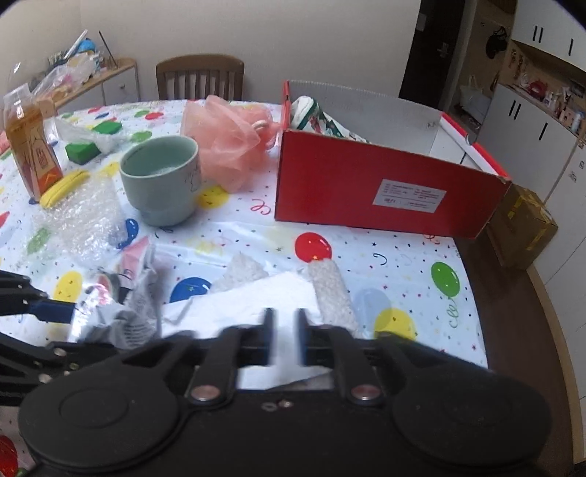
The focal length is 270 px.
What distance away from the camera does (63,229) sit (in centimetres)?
25.8

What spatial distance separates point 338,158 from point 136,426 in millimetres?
241

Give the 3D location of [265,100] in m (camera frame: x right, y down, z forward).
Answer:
(-0.100, -0.715, 1.162)

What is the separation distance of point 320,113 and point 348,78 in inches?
39.64

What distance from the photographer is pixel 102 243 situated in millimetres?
252

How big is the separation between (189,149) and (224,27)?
3.520 feet

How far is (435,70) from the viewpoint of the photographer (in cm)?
211.8

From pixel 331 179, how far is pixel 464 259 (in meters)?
1.499

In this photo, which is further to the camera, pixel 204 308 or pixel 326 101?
pixel 326 101

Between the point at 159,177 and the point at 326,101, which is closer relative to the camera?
the point at 159,177

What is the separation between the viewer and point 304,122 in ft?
0.922

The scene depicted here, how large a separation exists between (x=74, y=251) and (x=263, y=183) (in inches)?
9.93

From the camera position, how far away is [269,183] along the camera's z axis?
348 millimetres

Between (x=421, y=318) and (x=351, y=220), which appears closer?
(x=421, y=318)

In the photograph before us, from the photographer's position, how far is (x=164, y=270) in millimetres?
243

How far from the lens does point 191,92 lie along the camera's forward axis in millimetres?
1104

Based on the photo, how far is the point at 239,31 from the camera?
89.7 cm

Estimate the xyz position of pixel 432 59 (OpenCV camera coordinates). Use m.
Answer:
(1.540, -2.010, 2.035)

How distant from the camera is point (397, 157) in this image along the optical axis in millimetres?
229

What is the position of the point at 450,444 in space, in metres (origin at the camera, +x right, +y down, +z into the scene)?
(0.031, 0.036, 0.034)

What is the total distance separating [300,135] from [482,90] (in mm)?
2959

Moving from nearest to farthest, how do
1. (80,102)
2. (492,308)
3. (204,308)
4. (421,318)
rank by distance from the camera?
1. (204,308)
2. (421,318)
3. (80,102)
4. (492,308)

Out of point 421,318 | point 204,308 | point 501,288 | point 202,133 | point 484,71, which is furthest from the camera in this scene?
point 484,71
